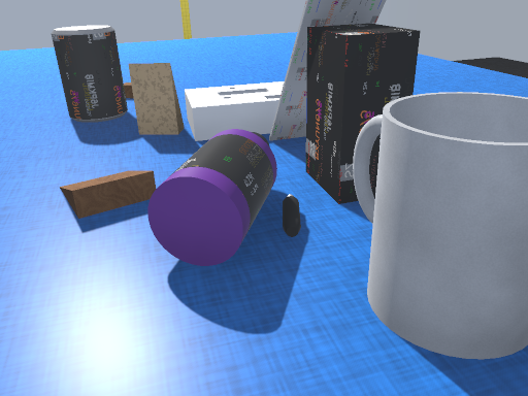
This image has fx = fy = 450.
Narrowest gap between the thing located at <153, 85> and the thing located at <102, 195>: 108 mm
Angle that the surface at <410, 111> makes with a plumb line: 0 degrees
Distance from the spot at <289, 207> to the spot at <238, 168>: 57 mm
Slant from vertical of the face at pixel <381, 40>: 0 degrees
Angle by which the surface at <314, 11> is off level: 53 degrees
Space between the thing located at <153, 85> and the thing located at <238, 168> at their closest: 155 mm
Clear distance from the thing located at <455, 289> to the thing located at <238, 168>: 59 mm
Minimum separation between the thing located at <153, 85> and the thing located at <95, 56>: 64 mm
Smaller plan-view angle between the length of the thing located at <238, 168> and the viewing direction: 15 degrees
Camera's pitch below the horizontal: 26 degrees
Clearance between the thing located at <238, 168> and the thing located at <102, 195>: 40 mm
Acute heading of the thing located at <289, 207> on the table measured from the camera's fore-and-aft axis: 3 degrees
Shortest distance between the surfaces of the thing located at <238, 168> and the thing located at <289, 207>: 12 mm
